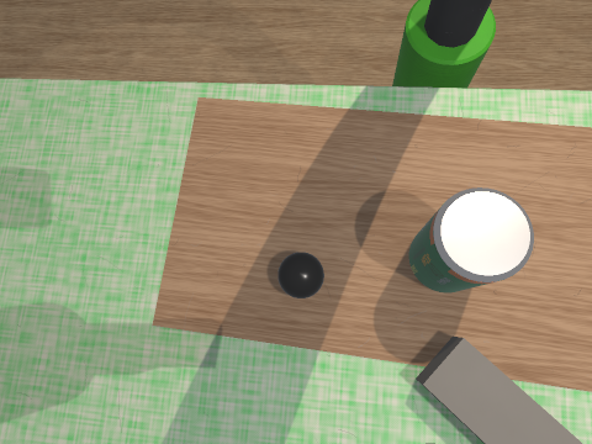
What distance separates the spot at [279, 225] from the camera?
17.1 inches
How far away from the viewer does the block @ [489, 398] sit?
13.6 inches
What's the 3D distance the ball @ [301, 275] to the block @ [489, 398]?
7.1 inches
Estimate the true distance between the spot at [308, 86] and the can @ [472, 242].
10.2 inches
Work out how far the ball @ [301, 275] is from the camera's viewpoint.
14.9 inches
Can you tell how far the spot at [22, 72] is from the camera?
64.0 inches
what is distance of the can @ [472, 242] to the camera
11.5 inches
